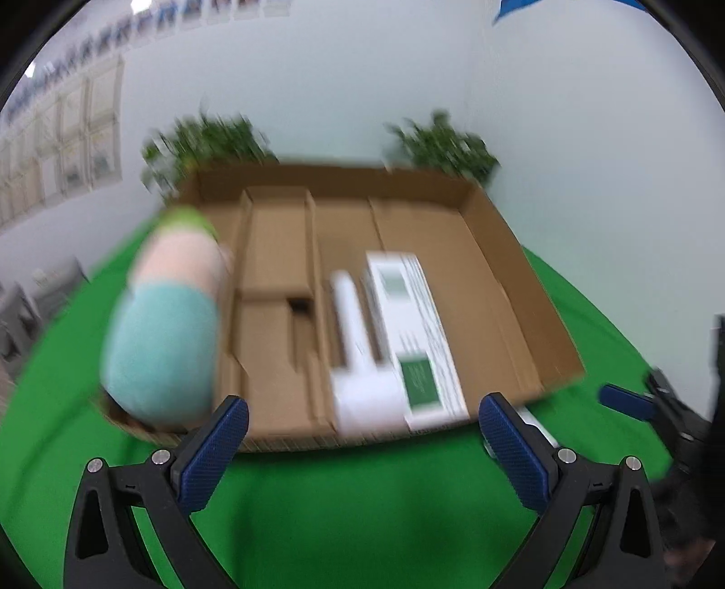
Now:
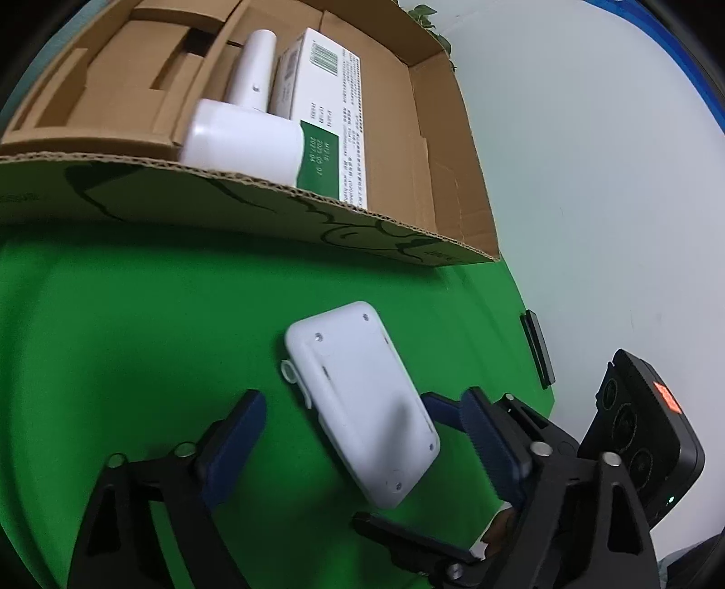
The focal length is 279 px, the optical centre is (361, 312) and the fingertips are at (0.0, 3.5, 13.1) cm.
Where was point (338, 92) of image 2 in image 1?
[416, 316]
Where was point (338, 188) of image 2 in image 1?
[439, 400]
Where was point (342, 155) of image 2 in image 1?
[435, 369]
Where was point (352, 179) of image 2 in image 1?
[448, 385]
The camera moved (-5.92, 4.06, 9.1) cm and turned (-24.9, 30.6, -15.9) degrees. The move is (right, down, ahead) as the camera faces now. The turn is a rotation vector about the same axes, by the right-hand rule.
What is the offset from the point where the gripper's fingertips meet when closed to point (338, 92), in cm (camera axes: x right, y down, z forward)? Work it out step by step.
Same point in image 1: (416, 316)
Lens distortion: too large to triangulate
Depth by eye ≈ 16.1 cm
Right of the camera ≈ -1.7 cm
Down from the camera ≈ -16.7 cm
From the fingertips = (right, down, depth) - fingertips = (-1.7, -16.7, 16.1) - (0.0, 3.5, 13.1) = (-1.7, -20.2, 3.0) cm
Would closing now pinch that exact spot? no
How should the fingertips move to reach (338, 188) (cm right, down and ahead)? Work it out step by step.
Same point in image 1: (439, 400)
Lens distortion: too large to triangulate
Depth by eye ≈ 16.0 cm
Right of the camera ≈ -1.5 cm
Down from the camera ≈ -7.7 cm
From the fingertips = (right, down, depth) - fingertips = (-1.5, -7.7, 16.0) - (0.0, 3.5, 13.1) = (-1.5, -11.2, 2.9) cm
Would closing now pinch that exact spot? no
